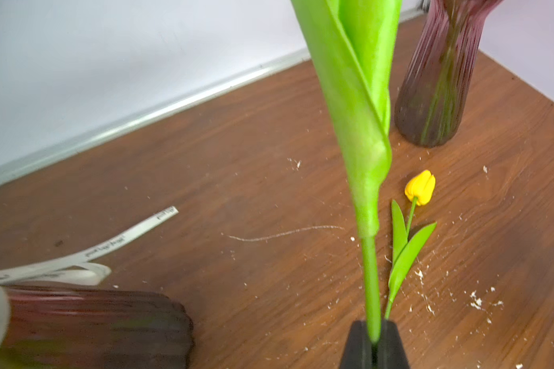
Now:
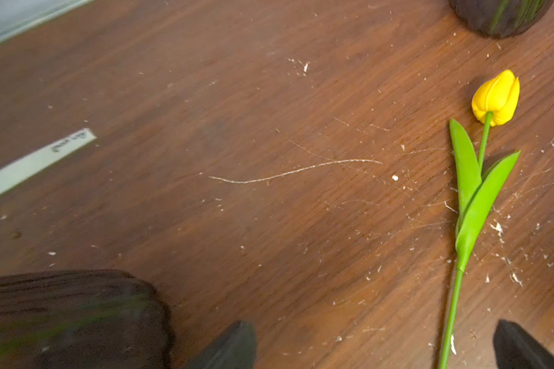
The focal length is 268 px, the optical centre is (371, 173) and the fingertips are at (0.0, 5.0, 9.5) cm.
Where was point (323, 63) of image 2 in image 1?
[310, 162]
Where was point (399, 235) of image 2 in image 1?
[352, 277]
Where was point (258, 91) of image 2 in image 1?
[266, 179]
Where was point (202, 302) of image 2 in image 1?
[215, 321]
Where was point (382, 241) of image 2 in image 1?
[340, 281]
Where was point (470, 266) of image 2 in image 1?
[399, 300]
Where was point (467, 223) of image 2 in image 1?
[396, 270]
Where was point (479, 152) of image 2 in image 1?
[407, 223]
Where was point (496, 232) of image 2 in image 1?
[418, 277]
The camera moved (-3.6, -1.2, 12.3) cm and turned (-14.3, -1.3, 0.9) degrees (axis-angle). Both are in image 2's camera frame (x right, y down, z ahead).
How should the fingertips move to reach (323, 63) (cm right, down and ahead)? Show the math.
Same point in image 1: (310, 162)
Lens distortion: small, but non-square pixels can throw off triangulation
Estimated depth ≈ 26.4 cm
Right of the camera ≈ -4.7 cm
Down from the camera ≈ -10.2 cm
Offset = (right, down, depth) − fingertips = (-4.7, -10.2, 26.4) − (0.0, 5.0, 9.5) = (-4.7, -15.2, 16.9) cm
Between the fingers? no
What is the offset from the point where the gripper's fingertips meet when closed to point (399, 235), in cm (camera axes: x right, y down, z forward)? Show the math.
Same point in image 1: (352, 277)
Lens distortion: small
Without the rotation = (352, 277) rotated by (14.3, 1.3, -0.9) degrees = (360, 206)
Disparity in x = 360 − 399 = -39 px
Pixels from centre = 360 − 371 = -11 px
Depth = (focal length × move right − pixels from centre × move ahead) / disparity = (268 × (-3.6) − (-11) × 12.3) / (-39) = (-964.8 − (-135.3)) / (-39) = -829.5 / (-39) = 21.3 cm
Right of the camera ≈ 2.2 cm
Down from the camera ≈ 4.6 cm
Offset = (right, down, depth) − fingertips = (2.2, 4.6, 21.3) − (0.0, 5.0, 9.5) = (2.2, -0.4, 11.8) cm
Between the fingers? no
